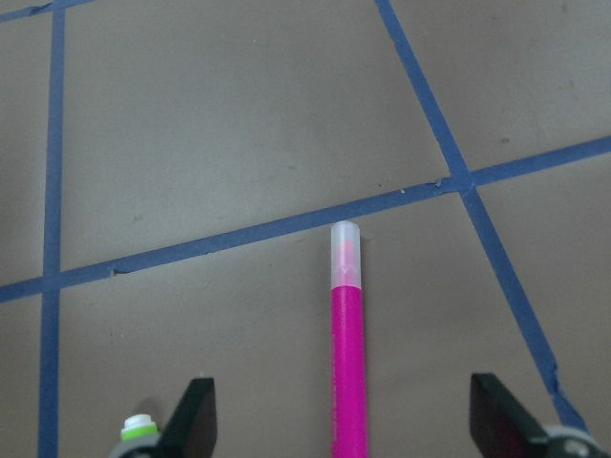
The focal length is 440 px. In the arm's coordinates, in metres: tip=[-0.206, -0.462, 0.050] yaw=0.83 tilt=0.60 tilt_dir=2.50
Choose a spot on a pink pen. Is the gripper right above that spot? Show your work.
Pink pen: pixel (347, 296)
Going straight down, the gripper lands at: (341, 403)
Gap right in the image ≈ 0.005 m
Gap up in the image ≈ 0.049 m
Image right, in the arm's axes = (cos(yaw), sin(yaw)) = (cos(0.83), sin(0.83)) = (0.675, 0.738)
Image up, in the arm's axes = (-sin(yaw), cos(yaw)) = (-0.738, 0.675)
Move = gap right × image right + gap up × image up = 0.005 × (0.675, 0.738) + 0.049 × (-0.738, 0.675) = (-0.033, 0.037) m
New position = tip + move = (-0.206, -0.462) + (-0.033, 0.037) = (-0.239, -0.425) m
Length of the move = √((-0.033)² + 0.037²) = 0.050 m
Lined up (within 0.02 m)? 0.050 ≥ 0.02, so no
